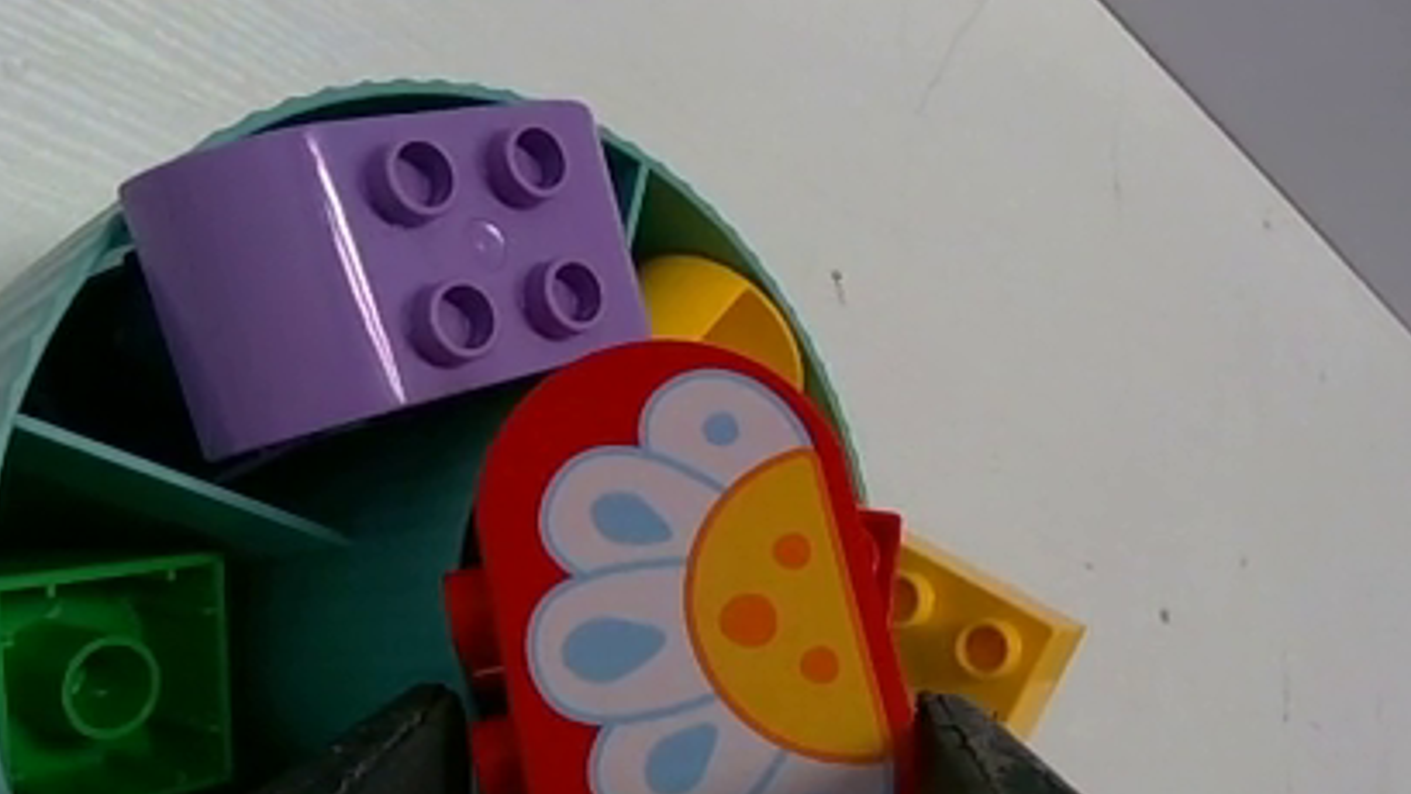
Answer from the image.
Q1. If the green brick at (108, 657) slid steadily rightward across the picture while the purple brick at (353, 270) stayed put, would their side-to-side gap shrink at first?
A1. yes

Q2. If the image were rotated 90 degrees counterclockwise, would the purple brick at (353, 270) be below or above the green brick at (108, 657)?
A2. above

